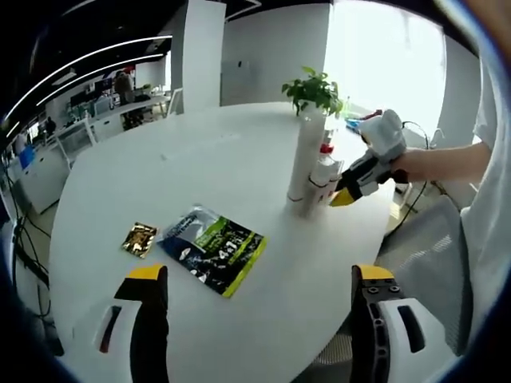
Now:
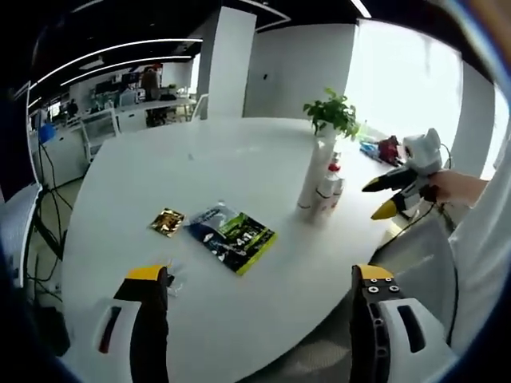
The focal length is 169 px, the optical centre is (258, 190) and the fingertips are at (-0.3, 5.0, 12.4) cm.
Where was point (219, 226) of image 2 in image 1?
[196, 238]
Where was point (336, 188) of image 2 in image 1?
[333, 174]
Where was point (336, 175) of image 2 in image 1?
[331, 158]
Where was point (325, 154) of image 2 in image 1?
[315, 133]
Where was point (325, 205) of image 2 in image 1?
[321, 195]
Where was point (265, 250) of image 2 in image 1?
[255, 260]
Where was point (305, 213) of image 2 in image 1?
[297, 207]
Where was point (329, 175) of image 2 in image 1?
[322, 159]
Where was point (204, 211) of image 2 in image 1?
[178, 221]
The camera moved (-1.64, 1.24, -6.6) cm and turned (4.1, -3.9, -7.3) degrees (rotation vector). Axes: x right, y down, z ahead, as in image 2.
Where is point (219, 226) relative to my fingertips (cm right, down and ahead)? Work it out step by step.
Match in image 1: (196, 238)
Lens distortion: too large to triangulate
Depth ≈ 32.6 cm
Right of the camera ≈ -7.9 cm
Down from the camera ≈ 7.2 cm
From the fingertips = (right, down, depth) − fingertips = (-7.9, 7.2, 32.6) − (-0.3, 5.0, 12.4) = (-7.6, 2.2, 20.2) cm
If I closed now, would that point be between the fingertips? no
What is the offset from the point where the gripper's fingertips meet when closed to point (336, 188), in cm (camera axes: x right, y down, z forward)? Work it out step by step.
Match in image 1: (333, 174)
Lens distortion: too large to triangulate
Depth ≈ 32.6 cm
Right of the camera ≈ 16.1 cm
Down from the camera ≈ -0.5 cm
From the fingertips = (right, down, depth) − fingertips = (16.1, -0.5, 32.6) − (-0.3, 5.0, 12.4) = (16.4, -5.5, 20.2) cm
If I closed now, would that point be between the fingertips? no
